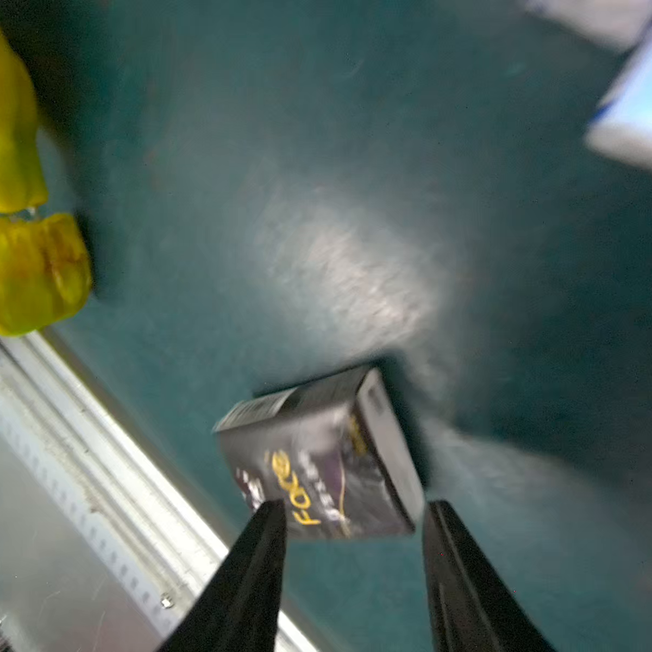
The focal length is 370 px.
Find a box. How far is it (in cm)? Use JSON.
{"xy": [313, 442], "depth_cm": 11.0}
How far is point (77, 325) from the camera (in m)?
0.199
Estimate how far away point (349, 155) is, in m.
0.105
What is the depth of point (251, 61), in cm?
11.2
